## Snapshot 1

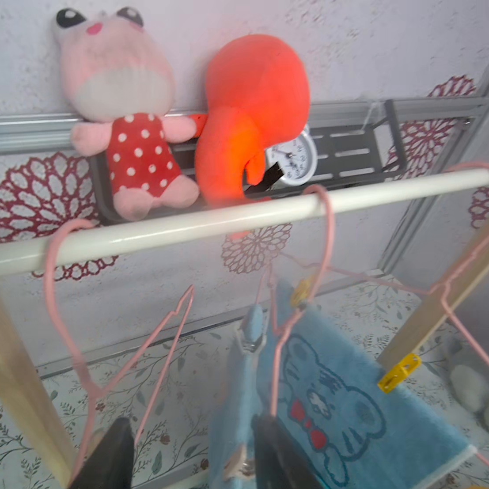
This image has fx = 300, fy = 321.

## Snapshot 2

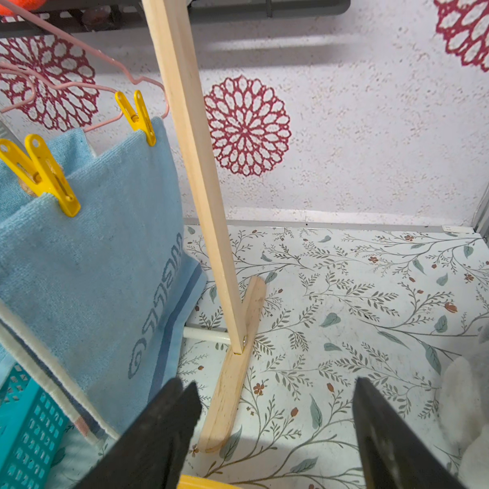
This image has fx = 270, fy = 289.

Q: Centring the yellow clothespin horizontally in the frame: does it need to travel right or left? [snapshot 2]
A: right
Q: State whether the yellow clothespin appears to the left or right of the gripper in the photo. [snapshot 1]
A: right
